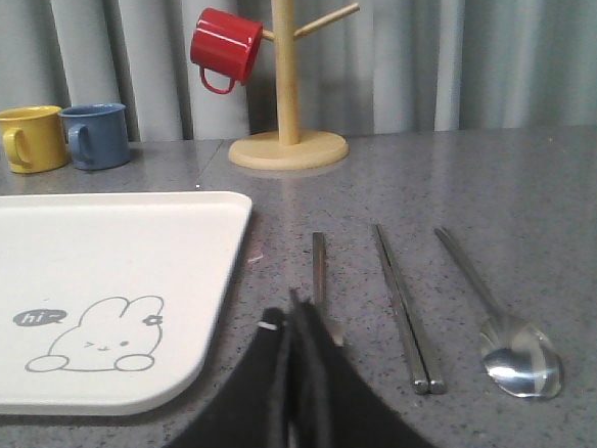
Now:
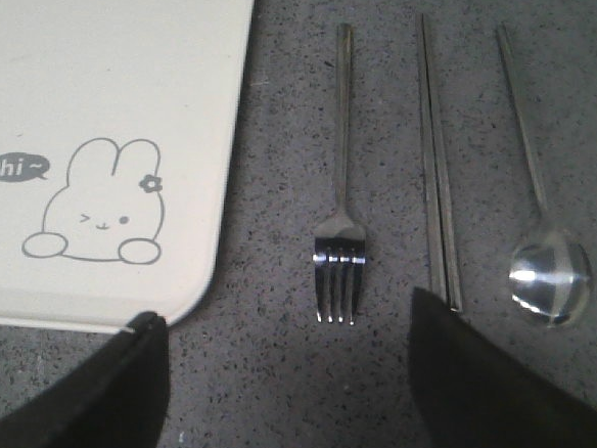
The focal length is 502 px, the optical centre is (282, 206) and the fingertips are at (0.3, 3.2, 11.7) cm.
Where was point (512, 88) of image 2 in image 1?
[456, 256]
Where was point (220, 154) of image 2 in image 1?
[214, 300]
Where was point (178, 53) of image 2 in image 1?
[186, 251]
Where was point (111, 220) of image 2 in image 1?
[113, 344]
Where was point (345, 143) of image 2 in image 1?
[322, 289]
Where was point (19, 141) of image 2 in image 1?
[44, 303]
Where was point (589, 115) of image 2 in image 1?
[523, 267]
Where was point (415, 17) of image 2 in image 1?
[371, 227]
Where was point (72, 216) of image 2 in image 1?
[77, 344]
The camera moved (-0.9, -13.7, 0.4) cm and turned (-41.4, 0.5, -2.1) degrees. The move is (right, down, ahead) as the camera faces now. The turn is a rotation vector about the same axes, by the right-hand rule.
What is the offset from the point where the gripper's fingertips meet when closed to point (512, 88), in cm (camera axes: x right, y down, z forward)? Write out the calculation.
In image 1: (456, 256)
Lens distortion: small
Without the rotation = (456, 256) rotated by (41.4, -0.5, 2.1) degrees = (494, -145)
Shift in y = -145 - 88 = -233 px
Pixels from centre = -145 - 206 = -351 px
Depth = (focal length * move down - pixels from centre * move ahead) / shift = (502 * (-13.7) - (-351) * 0.4) / (-233) = (-6877.4 - (-140.4)) / (-233) = -6737 / (-233) = 28.9 cm
Right of the camera: about 13.1 cm
Down from the camera: about -6.7 cm
From the fingertips = (right, down, depth) - fingertips = (13.1, -6.7, 28.9) - (0.3, 3.2, 11.7) = (12.8, -9.9, 17.2) cm
If I closed now, would that point be between the fingertips? no
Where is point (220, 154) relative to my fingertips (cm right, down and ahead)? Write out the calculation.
In image 1: (214, 300)
Lens distortion: small
Without the rotation = (214, 300) rotated by (41.4, -0.5, 2.1) degrees = (203, -97)
Shift in y = -97 - 154 = -251 px
Pixels from centre = -97 - 206 = -303 px
Depth = (focal length * move down - pixels from centre * move ahead) / shift = (502 * (-13.7) - (-303) * 0.4) / (-251) = (-6877.4 - (-121.2)) / (-251) = -6756.2 / (-251) = 26.9 cm
Right of the camera = (x - centre x) * depth / focal length = (220 - 282) * 26.9 / 502 = -3.3 cm
Down from the camera = (y - centre y) * depth / focal length = (154 - 206) * 26.9 / 502 = -2.8 cm
From the fingertips = (right, down, depth) - fingertips = (-3.3, -2.8, 26.9) - (0.3, 3.2, 11.7) = (-3.6, -6.0, 15.2) cm
If I closed now, would that point be between the fingertips? no
